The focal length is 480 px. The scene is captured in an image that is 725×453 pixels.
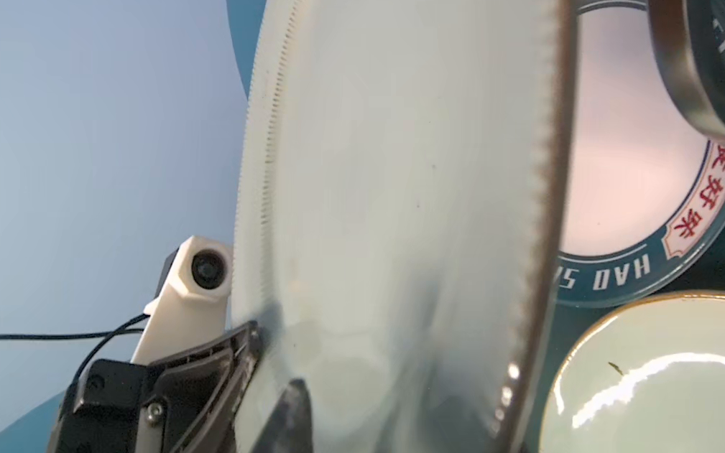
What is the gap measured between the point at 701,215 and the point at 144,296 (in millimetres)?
515

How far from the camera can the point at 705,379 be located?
0.239m

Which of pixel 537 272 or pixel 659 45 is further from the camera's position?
pixel 659 45

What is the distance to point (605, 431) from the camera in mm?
281

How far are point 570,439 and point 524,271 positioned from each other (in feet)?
0.889

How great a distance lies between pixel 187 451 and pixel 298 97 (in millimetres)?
130

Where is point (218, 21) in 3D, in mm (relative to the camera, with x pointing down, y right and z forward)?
(-205, -154, 491)

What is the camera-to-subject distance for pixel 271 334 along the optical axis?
19.2 centimetres

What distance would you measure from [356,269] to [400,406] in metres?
0.047

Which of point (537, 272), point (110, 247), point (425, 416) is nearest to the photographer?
point (537, 272)

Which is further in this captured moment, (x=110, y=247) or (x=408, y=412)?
(x=110, y=247)

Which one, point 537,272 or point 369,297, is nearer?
point 537,272

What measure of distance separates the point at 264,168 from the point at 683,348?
0.710ft

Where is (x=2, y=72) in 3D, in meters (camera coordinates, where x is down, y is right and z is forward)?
(-0.132, -0.329, 0.430)

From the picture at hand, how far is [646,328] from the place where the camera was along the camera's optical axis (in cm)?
25.7

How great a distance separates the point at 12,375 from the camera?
524 mm

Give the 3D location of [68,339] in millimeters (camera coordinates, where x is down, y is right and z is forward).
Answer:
(104, -303, 532)

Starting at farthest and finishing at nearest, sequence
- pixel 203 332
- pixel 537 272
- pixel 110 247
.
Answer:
pixel 110 247, pixel 203 332, pixel 537 272

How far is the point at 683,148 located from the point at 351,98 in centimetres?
19.5

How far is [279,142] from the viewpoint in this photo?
213 mm

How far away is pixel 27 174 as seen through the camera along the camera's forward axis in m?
0.467

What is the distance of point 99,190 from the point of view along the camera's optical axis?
49.9 cm

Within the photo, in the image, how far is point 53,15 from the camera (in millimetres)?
430
